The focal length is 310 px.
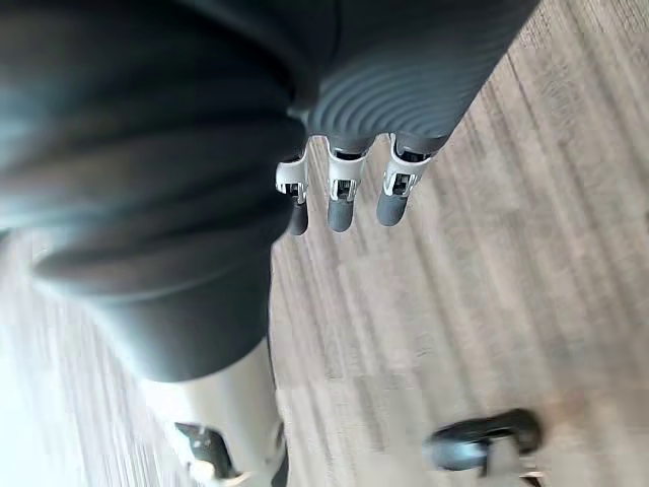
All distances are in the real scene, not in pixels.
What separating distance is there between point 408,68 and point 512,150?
0.563m

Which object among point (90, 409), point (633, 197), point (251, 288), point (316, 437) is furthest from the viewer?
point (90, 409)

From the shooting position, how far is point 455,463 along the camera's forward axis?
549mm

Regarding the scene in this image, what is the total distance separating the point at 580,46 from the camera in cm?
47.0

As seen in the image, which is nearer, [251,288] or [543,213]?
[251,288]

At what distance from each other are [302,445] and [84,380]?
1073 millimetres

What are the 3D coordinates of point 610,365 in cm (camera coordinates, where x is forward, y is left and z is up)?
(45.8, -44.2, -16.6)

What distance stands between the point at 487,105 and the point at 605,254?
305 mm

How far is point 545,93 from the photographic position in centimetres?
49.4

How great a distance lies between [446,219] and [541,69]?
0.277m

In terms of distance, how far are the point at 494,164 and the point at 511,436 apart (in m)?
0.458

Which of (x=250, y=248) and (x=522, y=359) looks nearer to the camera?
(x=250, y=248)

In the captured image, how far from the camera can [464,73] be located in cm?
7.2

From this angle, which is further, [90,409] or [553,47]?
[90,409]

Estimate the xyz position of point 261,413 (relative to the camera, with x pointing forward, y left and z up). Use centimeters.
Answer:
(6.6, 1.2, -3.4)

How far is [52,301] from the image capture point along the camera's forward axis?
1398 millimetres

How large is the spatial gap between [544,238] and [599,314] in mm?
136

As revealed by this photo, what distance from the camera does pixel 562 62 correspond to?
0.482 metres

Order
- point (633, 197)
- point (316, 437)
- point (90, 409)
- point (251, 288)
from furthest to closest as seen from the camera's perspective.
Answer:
point (90, 409) → point (316, 437) → point (633, 197) → point (251, 288)

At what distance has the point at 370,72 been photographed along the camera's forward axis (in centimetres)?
6.5

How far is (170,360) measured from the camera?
0.056m

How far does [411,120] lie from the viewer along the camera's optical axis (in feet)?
0.282

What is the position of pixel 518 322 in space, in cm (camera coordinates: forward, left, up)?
(51.8, -33.8, -11.2)
